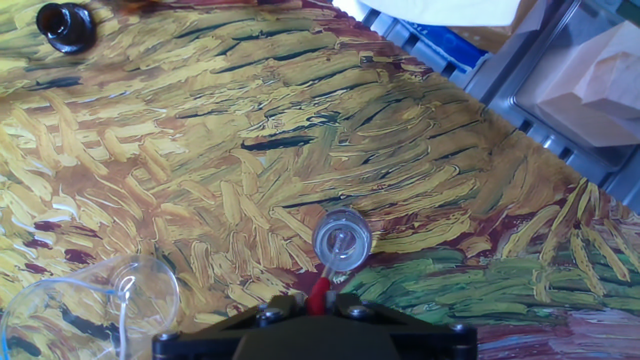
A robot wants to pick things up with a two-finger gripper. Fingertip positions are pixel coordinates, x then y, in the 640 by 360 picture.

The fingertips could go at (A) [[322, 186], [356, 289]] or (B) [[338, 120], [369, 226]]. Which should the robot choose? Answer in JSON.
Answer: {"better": "A", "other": "finger_hits_object"}

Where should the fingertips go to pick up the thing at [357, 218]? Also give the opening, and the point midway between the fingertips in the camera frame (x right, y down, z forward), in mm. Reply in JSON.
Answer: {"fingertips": [[300, 231], [382, 243]], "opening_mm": 64, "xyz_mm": [14, 48, 350]}

